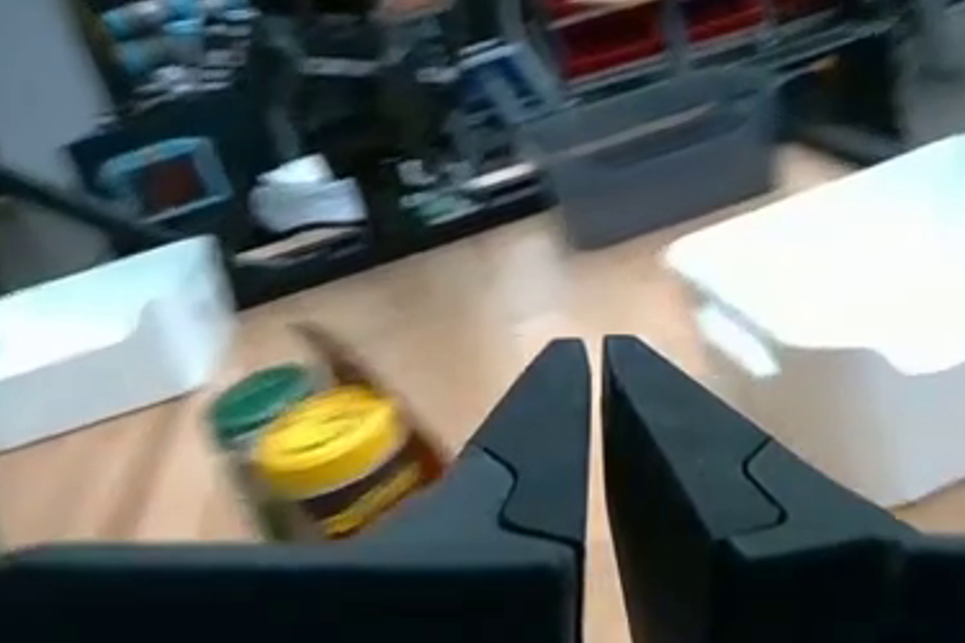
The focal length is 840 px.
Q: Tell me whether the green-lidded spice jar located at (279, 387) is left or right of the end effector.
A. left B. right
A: A.
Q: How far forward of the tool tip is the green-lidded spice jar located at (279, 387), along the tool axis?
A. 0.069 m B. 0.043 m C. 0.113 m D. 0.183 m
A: D.
